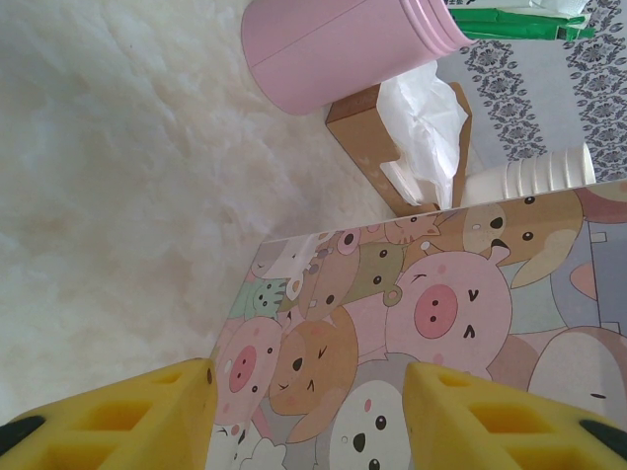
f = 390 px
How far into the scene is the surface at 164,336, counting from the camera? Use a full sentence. The distance from the camera to the surface at 164,336 is 24.0cm.
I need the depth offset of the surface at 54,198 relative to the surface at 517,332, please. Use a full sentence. The surface at 54,198 sits deeper in the scene than the surface at 517,332, by 5.2cm.
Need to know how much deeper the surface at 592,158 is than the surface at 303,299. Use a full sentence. The surface at 592,158 is more remote from the camera than the surface at 303,299 by 50.4cm.
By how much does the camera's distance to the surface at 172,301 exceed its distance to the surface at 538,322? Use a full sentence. The additional distance from the camera to the surface at 172,301, beyond the surface at 538,322, is 9.9cm.
